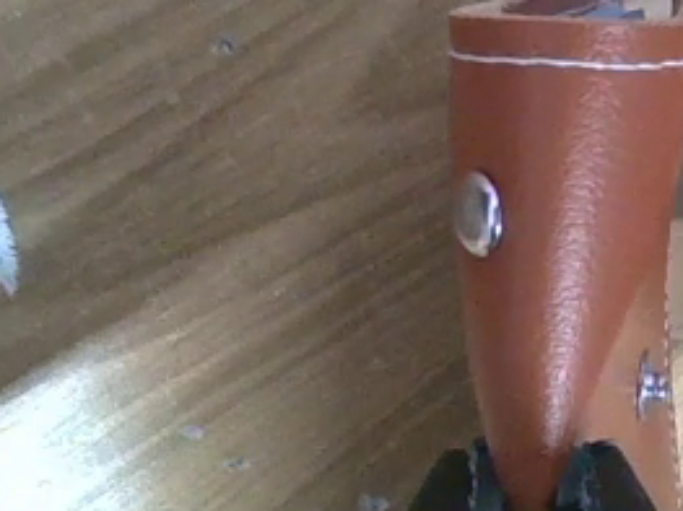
> How much extra depth does the spot at 94,22 have over the spot at 598,146?
2.9 cm.
> Which of the spot at 63,224 and the spot at 323,460 is the camera farther from?
The spot at 323,460.
> From the viewpoint of this shot, is the spot at 211,437 under 30 cm away?
Yes.
> If you measured straight from the spot at 63,224 to the spot at 598,146 with a ruler, what would you get?
6.1 cm.
> What is the depth value of the spot at 447,1?
13.7 cm.
> what depth is the spot at 94,364 at
12.3 cm.
